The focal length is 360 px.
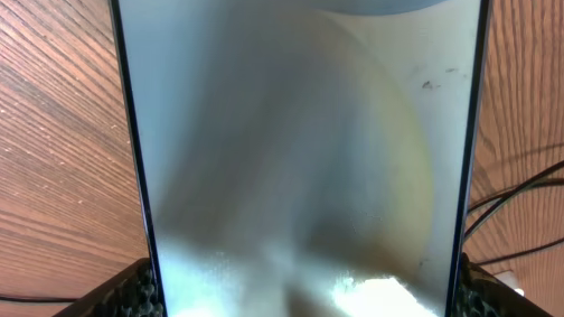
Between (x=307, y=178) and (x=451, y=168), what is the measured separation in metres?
0.031

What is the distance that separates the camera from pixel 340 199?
78 millimetres

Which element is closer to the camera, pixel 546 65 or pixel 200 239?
pixel 200 239

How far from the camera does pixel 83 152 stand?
20.9 centimetres

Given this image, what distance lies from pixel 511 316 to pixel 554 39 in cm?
17.3

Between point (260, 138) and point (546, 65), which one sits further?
point (546, 65)

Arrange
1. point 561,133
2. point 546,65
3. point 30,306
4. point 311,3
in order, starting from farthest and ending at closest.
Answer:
point 30,306, point 561,133, point 546,65, point 311,3

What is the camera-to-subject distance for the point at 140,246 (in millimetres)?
295

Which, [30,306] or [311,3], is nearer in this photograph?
[311,3]

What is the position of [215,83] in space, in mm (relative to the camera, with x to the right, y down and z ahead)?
(-13, -15, 71)

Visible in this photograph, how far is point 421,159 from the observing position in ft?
0.244

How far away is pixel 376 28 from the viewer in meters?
0.066

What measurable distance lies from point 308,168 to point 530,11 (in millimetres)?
159

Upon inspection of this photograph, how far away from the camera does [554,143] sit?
24.3cm

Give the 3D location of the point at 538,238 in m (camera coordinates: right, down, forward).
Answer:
(0.277, 0.086, 0.370)

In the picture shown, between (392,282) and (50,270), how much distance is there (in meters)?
0.315

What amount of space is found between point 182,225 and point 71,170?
0.169 metres

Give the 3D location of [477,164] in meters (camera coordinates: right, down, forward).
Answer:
(0.142, 0.004, 0.253)

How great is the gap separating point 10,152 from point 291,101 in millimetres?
197

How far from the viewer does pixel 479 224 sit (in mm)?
318

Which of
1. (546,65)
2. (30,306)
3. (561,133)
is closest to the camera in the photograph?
(546,65)

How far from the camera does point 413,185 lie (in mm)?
76

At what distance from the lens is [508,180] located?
276 millimetres
